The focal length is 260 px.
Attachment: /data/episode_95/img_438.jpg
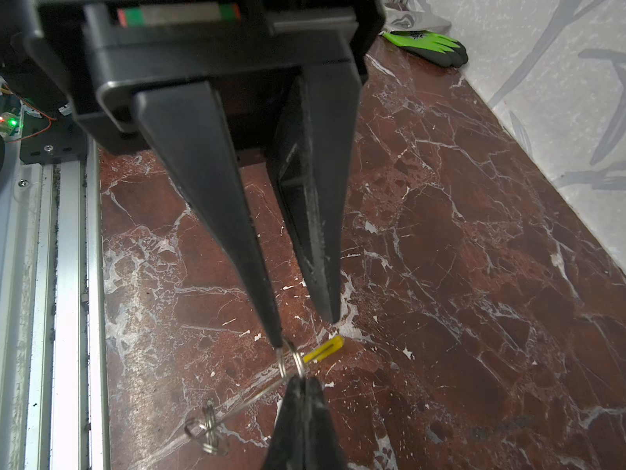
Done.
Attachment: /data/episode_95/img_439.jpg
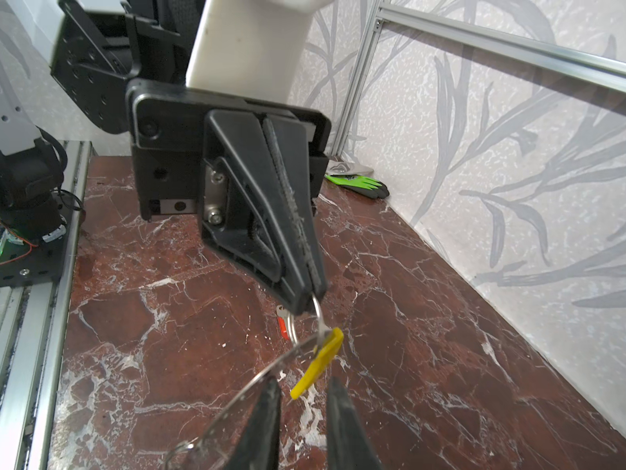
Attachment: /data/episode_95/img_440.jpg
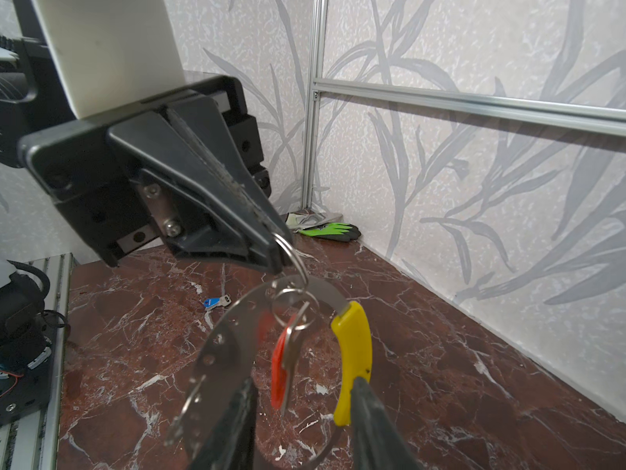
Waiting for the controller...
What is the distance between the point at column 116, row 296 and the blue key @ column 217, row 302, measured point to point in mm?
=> Around 215 mm, point to point.
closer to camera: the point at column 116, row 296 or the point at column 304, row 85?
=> The point at column 116, row 296, it seems.
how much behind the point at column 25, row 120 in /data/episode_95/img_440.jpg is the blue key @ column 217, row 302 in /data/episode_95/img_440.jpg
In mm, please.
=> I'd say 406 mm.
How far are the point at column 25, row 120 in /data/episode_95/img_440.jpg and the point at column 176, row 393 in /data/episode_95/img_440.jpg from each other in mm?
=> Around 381 mm, point to point.
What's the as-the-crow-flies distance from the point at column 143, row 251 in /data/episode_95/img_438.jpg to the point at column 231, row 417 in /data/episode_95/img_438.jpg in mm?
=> Estimated: 200 mm.
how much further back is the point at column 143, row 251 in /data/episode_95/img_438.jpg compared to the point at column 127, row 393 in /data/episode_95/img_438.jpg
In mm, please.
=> Just about 60 mm.
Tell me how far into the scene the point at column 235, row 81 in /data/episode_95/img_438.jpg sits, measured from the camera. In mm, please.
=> I'd estimate 71 mm.
